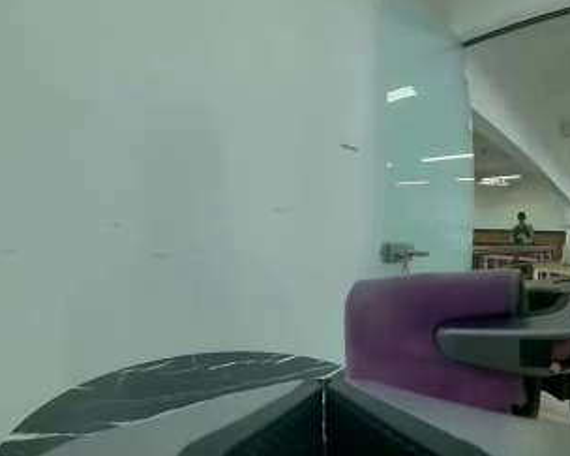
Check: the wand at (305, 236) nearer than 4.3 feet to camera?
I can't spot any wand.

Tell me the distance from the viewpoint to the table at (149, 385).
Close to 1.9 feet.

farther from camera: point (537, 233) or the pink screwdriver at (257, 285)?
I can't spot any pink screwdriver.

